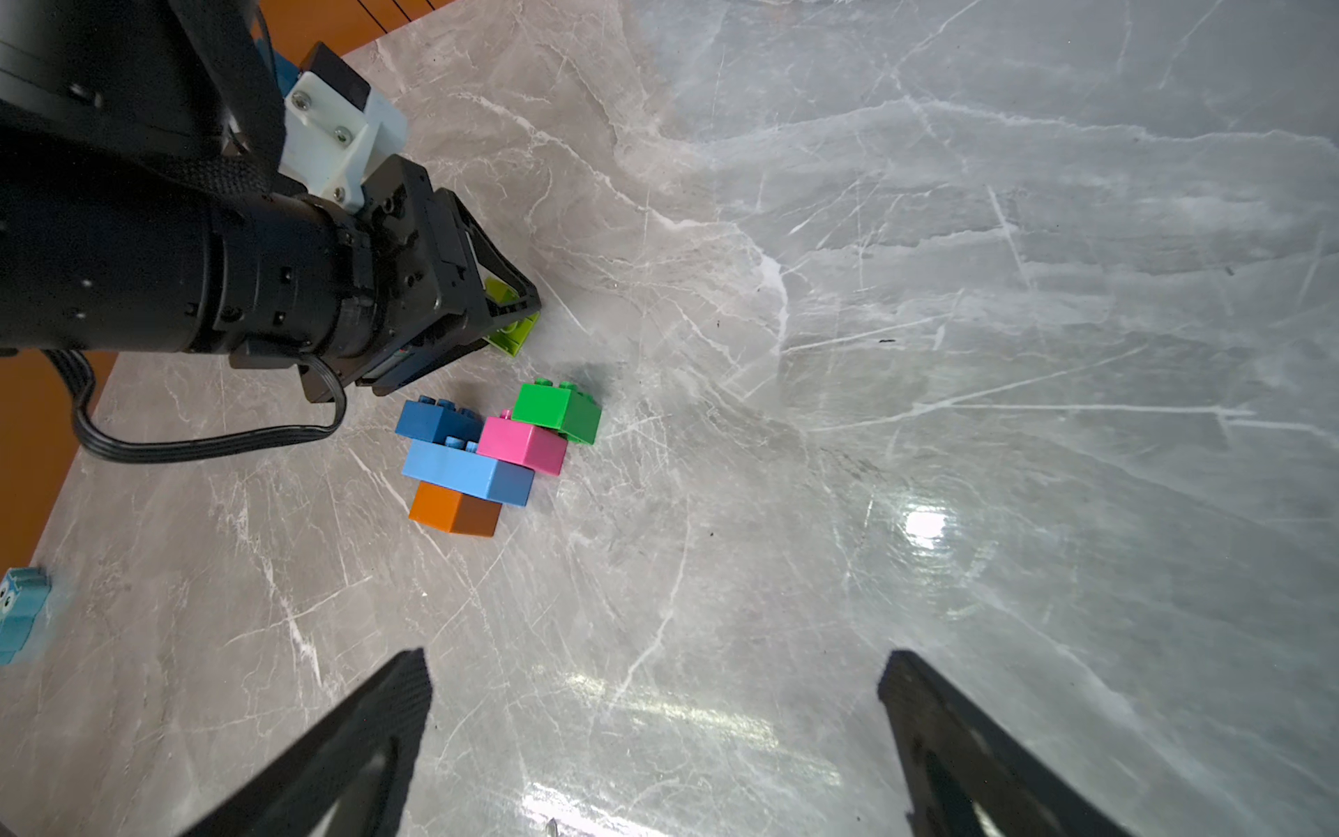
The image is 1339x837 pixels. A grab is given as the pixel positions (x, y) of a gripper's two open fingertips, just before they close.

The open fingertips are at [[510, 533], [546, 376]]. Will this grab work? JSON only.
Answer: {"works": true}

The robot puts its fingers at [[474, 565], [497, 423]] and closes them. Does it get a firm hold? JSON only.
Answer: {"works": true}

